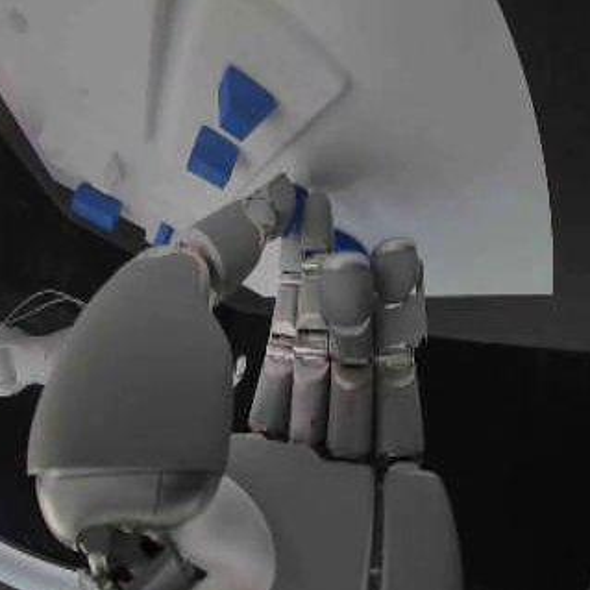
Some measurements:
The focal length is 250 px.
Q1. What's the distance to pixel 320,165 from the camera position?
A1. 12.1 cm.

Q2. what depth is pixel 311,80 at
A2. 7.5 cm.

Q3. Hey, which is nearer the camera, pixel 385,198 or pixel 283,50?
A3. Pixel 283,50.

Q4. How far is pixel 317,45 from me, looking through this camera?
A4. 6.9 cm.

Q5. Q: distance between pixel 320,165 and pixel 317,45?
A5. 5.4 cm.

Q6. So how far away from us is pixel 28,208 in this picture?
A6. 73.7 cm.

